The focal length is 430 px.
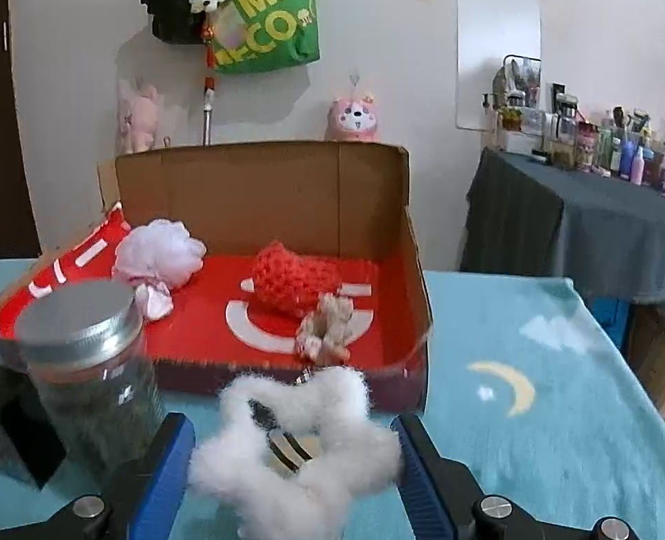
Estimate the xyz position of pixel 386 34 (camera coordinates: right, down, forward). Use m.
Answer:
(0.190, -0.762, 1.226)

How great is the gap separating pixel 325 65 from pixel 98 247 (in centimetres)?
108.5

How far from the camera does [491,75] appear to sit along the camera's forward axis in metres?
1.25

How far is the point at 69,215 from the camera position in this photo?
1589mm

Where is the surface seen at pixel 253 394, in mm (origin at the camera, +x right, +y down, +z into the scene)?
(-24, 39, 128)

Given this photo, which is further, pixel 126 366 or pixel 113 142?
pixel 113 142

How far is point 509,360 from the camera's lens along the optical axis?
338 millimetres

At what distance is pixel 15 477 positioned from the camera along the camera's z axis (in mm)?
194

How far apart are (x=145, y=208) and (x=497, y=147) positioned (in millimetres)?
1157

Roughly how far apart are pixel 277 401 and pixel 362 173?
37.6cm

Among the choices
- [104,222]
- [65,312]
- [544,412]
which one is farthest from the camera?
[104,222]

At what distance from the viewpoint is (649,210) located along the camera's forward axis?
2.542 ft

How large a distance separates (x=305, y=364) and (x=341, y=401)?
20.6 cm

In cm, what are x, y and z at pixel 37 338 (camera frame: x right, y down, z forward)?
(-11.2, 2.4, 13.3)

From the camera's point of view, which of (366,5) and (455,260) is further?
(455,260)

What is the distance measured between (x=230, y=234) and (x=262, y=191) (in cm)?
6.9

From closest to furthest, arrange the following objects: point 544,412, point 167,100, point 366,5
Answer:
point 544,412
point 366,5
point 167,100

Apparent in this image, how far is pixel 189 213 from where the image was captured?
50.4 cm

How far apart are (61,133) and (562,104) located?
1.80 metres

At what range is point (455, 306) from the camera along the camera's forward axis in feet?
1.40

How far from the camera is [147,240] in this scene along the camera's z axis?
0.40 metres

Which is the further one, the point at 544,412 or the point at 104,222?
the point at 104,222

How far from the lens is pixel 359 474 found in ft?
0.32
